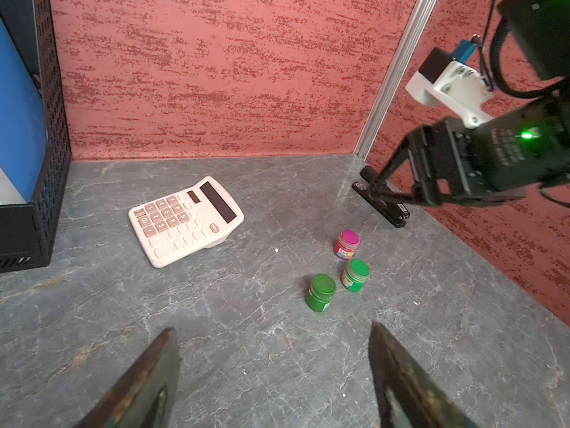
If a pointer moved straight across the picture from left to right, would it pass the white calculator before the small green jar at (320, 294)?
Yes
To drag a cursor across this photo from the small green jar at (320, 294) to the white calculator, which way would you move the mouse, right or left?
Left
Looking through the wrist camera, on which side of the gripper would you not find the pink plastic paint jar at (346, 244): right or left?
Left
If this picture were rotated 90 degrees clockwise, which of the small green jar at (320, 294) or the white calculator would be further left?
The small green jar
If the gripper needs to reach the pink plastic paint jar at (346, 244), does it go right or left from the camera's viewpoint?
Right
